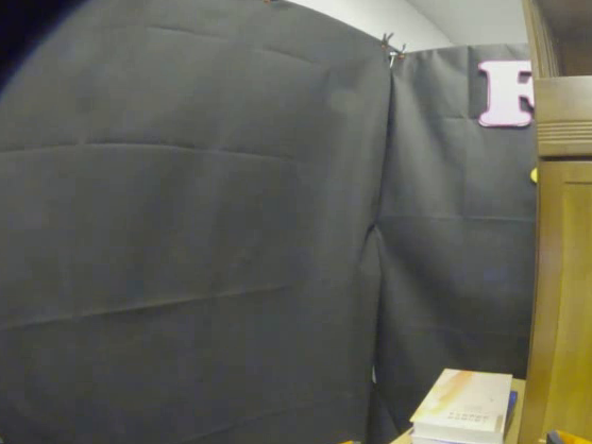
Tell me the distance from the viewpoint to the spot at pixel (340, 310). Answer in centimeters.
105.1cm.
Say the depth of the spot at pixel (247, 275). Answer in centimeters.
93.7cm.
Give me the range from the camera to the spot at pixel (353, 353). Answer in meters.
1.041m.
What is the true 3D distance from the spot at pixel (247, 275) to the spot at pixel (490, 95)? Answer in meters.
1.134m.
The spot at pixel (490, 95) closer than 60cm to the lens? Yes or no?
No.
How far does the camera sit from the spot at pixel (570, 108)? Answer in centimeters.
38.6cm.
